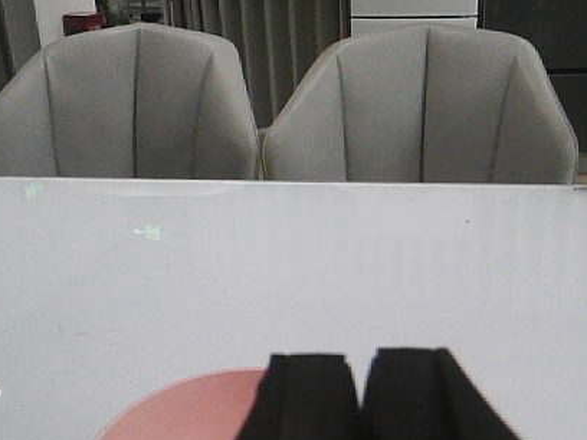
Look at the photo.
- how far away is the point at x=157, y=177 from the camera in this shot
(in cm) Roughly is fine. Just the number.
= 122
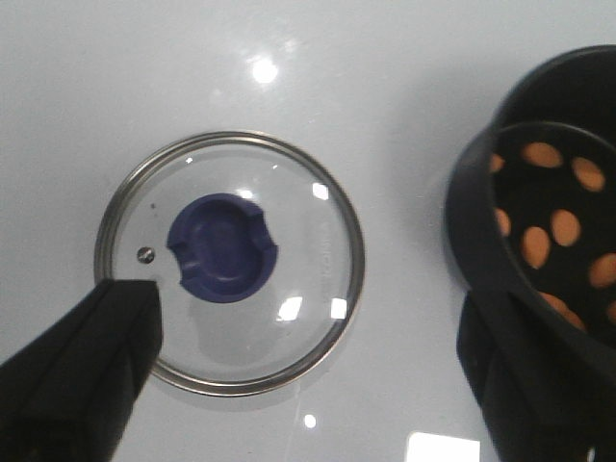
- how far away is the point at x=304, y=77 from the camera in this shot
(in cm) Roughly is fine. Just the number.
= 35
